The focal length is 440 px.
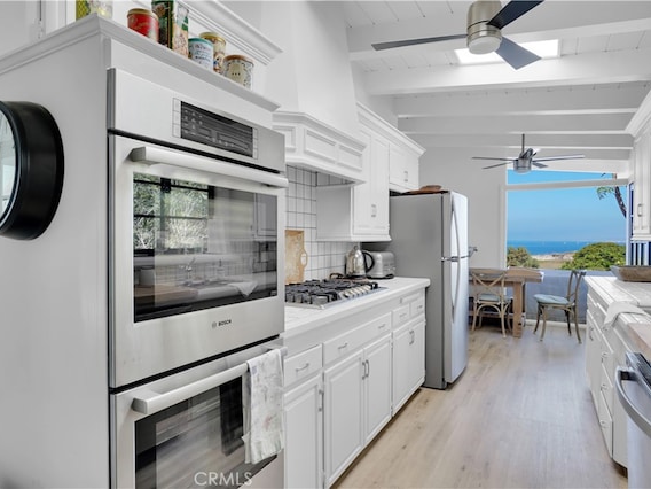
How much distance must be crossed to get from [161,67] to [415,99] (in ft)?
13.7

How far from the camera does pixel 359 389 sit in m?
2.48

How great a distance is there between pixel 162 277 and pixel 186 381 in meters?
0.30

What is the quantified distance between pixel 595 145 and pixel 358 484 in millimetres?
5205

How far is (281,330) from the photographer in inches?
63.5

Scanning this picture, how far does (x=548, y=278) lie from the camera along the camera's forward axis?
313 inches

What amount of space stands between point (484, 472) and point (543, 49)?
3.21 metres

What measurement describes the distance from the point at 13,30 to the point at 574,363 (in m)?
5.19

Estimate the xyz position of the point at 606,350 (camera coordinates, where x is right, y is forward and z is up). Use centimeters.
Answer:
(166, 265, -63)

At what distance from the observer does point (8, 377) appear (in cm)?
120

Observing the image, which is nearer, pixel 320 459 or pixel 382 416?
pixel 320 459

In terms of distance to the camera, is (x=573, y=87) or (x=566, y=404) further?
(x=573, y=87)

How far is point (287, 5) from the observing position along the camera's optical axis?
242 centimetres

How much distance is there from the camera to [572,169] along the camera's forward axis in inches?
285

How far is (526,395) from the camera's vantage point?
3.69 meters

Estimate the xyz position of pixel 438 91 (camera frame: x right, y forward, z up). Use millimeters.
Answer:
(1054, 4160, 1431)

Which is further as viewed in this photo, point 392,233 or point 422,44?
point 392,233

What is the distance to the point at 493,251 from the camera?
726 centimetres

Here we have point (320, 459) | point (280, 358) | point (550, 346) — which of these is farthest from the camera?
point (550, 346)

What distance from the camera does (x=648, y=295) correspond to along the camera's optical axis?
2754 millimetres

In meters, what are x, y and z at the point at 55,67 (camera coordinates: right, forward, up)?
(-0.67, 1.09, 0.44)

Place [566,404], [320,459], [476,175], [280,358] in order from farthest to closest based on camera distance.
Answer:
[476,175], [566,404], [320,459], [280,358]

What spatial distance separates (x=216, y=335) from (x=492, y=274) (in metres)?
5.19
